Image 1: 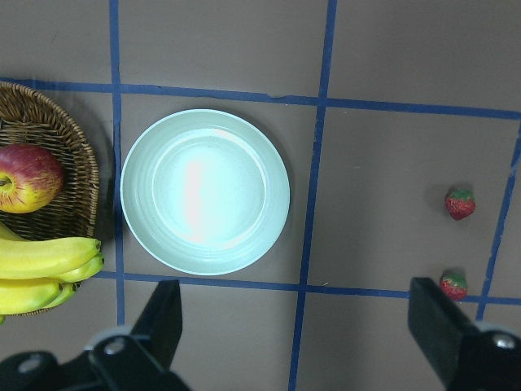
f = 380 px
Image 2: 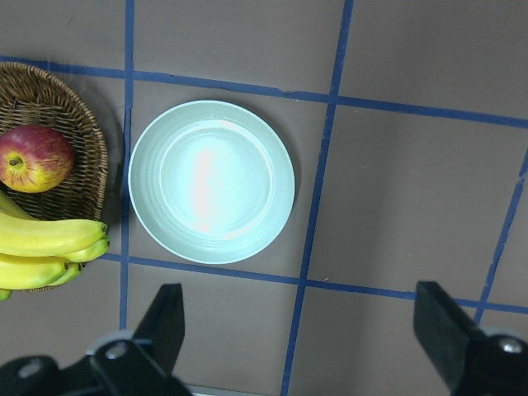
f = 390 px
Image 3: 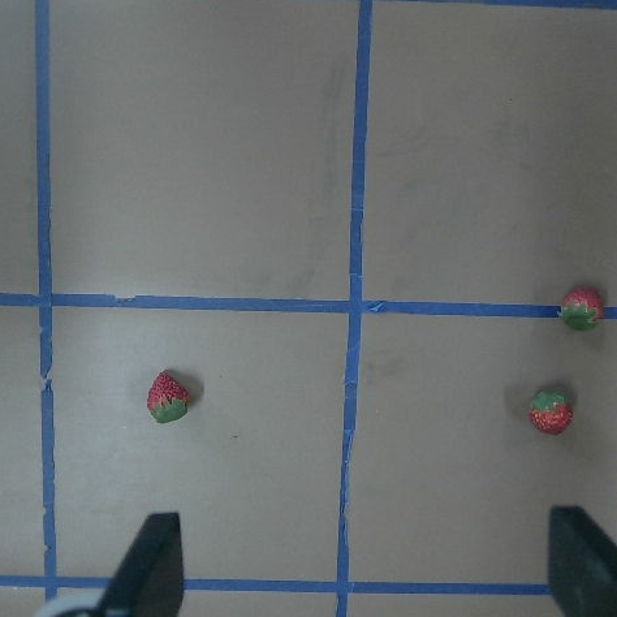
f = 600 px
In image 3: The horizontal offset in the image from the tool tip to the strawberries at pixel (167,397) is 5.0 inches left.
